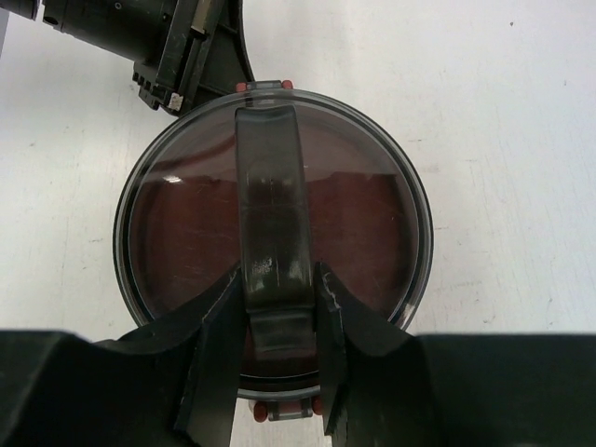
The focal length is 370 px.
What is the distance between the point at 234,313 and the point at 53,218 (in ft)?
0.98

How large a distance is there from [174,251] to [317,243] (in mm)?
62

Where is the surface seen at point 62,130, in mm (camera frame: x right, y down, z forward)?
(-221, -92, 339)

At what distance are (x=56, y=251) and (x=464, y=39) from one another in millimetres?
441

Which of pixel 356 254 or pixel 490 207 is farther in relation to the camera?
pixel 490 207

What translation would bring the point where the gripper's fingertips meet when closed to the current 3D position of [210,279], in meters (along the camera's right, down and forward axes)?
(-0.031, 0.005, 0.006)

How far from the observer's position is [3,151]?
33.3 cm

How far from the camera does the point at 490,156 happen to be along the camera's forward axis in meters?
0.34

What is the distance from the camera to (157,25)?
198 millimetres

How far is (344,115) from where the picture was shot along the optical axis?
0.563 ft

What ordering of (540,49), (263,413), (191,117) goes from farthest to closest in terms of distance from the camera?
(540,49) > (191,117) > (263,413)

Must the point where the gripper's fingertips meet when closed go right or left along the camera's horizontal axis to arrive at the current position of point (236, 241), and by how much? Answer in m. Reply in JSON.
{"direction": "left", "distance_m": 0.021}

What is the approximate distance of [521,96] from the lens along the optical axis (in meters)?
0.36

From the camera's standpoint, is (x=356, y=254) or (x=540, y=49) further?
(x=540, y=49)

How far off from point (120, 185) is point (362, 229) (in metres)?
0.25

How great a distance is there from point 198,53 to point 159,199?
10.2 cm

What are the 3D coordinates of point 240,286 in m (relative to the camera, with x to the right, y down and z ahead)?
(-0.019, 0.018, 0.118)

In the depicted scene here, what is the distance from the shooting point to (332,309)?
94 millimetres

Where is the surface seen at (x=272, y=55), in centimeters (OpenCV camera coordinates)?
(-2.6, -17.5, 36.6)

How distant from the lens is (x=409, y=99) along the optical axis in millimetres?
354

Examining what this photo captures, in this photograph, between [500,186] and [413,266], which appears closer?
[413,266]

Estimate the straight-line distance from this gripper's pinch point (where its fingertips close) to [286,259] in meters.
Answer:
0.03

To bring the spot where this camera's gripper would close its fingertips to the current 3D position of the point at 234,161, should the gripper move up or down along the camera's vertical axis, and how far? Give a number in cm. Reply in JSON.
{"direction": "up", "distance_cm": 4.7}

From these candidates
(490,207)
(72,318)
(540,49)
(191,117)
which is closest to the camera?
(191,117)

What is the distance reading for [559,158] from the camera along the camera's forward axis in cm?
33.8

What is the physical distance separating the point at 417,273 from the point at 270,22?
13.06 inches

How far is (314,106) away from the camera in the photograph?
172mm
